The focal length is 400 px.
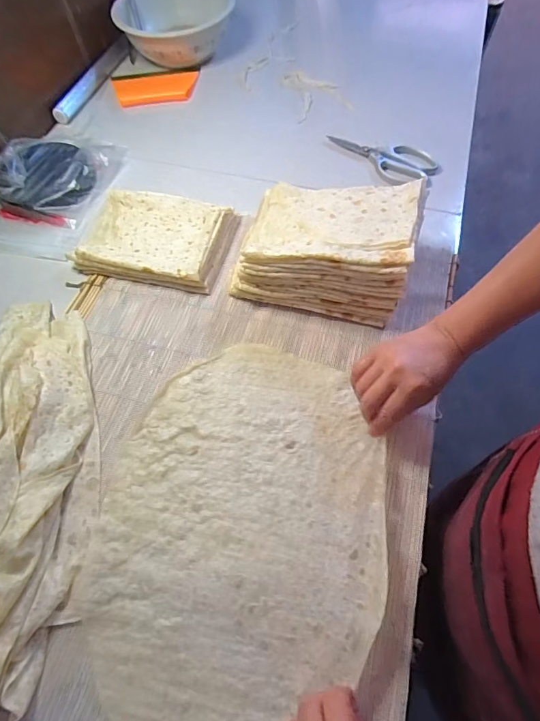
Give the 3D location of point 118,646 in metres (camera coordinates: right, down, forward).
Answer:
(-0.148, 0.280, 0.386)

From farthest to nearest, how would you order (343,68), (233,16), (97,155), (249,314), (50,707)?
(343,68)
(233,16)
(97,155)
(249,314)
(50,707)

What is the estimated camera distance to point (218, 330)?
1.819 feet

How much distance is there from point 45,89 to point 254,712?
3.256ft

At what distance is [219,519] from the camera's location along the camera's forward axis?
0.435m

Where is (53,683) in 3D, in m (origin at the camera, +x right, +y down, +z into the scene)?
(-0.206, 0.307, 0.375)

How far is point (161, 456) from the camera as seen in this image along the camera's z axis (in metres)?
0.470

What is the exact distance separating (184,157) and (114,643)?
2.337 feet

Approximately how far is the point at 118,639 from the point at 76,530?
11.9 cm

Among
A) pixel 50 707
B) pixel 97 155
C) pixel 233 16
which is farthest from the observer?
pixel 233 16

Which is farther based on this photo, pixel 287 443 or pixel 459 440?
pixel 459 440

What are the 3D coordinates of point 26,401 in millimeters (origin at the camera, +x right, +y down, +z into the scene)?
(-279, 47, 455)

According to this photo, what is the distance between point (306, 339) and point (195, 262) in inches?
7.52

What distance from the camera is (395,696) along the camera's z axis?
1.187 ft

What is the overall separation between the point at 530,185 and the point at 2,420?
8.352 ft

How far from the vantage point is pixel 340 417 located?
1.599 ft

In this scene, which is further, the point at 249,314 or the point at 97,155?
the point at 97,155

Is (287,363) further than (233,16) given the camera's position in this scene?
No

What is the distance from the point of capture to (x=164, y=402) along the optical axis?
0.501m

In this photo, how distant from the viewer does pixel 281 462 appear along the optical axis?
0.462 m

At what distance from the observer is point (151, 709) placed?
1.192 feet

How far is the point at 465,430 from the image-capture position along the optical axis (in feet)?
4.796

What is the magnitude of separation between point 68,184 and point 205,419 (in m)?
0.462
